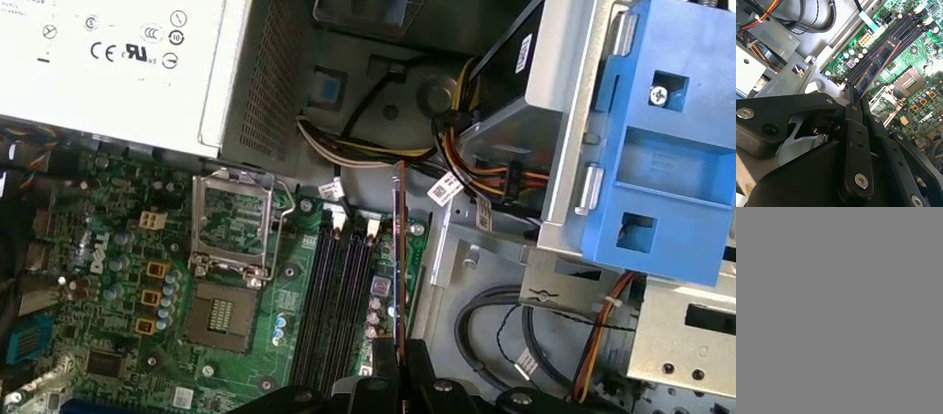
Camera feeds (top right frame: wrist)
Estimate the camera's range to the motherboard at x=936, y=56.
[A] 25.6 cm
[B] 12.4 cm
A
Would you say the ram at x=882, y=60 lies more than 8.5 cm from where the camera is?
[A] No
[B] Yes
B
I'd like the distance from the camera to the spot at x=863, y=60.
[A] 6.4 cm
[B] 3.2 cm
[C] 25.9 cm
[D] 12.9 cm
C
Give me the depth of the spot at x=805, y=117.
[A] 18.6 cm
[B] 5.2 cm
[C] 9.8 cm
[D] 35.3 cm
C
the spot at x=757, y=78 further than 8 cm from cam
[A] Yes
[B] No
A
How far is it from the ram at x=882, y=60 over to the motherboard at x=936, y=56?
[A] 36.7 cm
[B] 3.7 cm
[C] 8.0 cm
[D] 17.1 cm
D
